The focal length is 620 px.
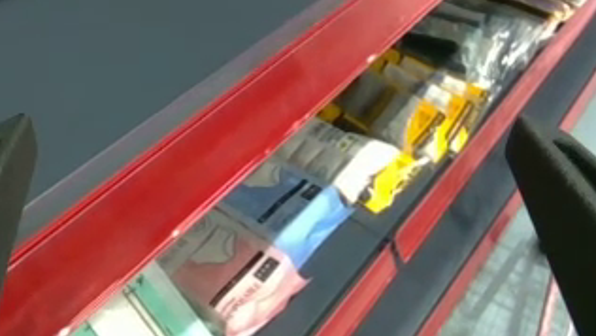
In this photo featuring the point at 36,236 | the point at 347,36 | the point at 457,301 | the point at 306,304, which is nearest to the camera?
the point at 36,236

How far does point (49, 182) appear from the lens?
216 mm

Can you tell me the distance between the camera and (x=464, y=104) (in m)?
0.871

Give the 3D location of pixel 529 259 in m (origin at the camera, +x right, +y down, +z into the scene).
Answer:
(0.480, 0.193, 1.350)

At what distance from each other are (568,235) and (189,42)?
0.693ft

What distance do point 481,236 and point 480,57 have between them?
44.3 cm

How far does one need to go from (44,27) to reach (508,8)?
0.914 m

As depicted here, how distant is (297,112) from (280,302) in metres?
0.399

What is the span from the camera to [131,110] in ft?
0.813

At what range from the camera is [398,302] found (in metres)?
1.146

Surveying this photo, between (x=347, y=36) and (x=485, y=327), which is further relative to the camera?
(x=485, y=327)

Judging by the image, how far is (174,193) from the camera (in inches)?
9.72

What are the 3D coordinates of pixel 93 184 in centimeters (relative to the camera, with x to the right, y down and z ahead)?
(-7.4, 0.6, 21.6)

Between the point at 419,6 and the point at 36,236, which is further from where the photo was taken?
the point at 419,6

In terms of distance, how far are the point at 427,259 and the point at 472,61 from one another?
1.426 ft

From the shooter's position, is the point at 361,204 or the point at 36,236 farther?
the point at 361,204

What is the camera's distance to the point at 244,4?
1.016ft

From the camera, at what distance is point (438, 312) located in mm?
1137

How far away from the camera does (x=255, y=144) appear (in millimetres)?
285

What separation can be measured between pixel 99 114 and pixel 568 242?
189mm

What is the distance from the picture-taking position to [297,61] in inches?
11.64

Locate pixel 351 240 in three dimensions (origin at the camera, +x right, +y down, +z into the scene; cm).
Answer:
(6.3, 8.8, 75.4)

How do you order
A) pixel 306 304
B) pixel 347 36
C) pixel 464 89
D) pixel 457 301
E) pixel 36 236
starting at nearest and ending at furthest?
pixel 36 236
pixel 347 36
pixel 306 304
pixel 464 89
pixel 457 301
